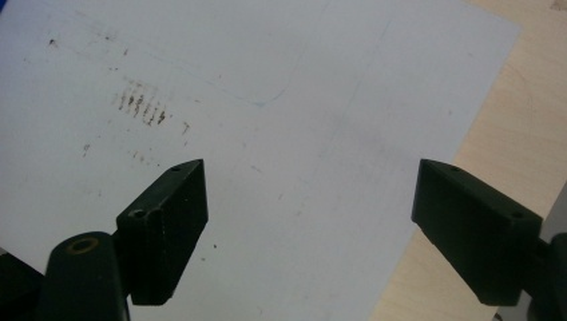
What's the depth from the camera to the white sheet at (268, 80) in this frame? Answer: Seen from the camera, the white sheet at (268, 80) lies at a depth of 13.0 inches.
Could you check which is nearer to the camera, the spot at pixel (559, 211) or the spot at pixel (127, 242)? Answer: From the camera's viewpoint, the closer of the spot at pixel (559, 211) and the spot at pixel (127, 242) is the spot at pixel (127, 242).
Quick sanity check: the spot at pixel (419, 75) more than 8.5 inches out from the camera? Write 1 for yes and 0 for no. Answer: 1
